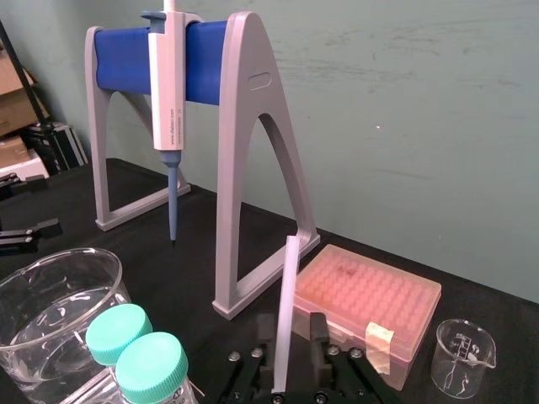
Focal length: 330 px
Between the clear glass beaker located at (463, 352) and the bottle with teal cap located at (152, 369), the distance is 24.2 centimeters.
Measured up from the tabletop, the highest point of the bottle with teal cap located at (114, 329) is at 12.4 centimeters.
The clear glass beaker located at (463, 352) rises 4.7 centimeters from the tabletop.
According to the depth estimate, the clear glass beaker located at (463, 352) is 26.7 centimeters from the camera.
